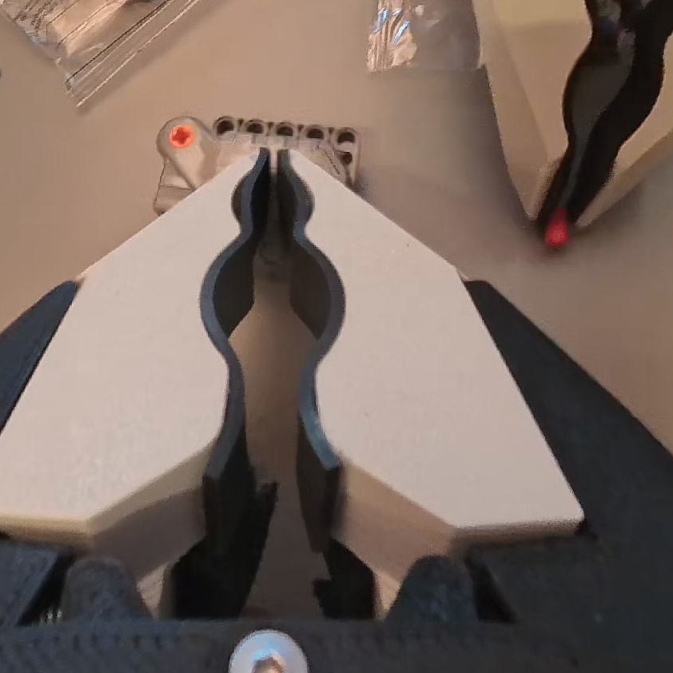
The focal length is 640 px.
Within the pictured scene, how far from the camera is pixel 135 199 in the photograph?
0.17 m

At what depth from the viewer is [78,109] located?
181 millimetres

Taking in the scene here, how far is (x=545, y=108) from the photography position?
0.437ft

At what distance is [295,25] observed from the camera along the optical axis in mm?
183

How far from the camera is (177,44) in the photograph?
0.601ft

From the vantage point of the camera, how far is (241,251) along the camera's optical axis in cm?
10.1

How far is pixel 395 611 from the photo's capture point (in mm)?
62

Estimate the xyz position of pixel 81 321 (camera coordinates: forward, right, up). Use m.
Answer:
(0.086, -0.035, 0.003)

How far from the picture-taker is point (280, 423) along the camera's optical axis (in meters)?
0.16

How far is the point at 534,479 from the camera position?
2.91 inches
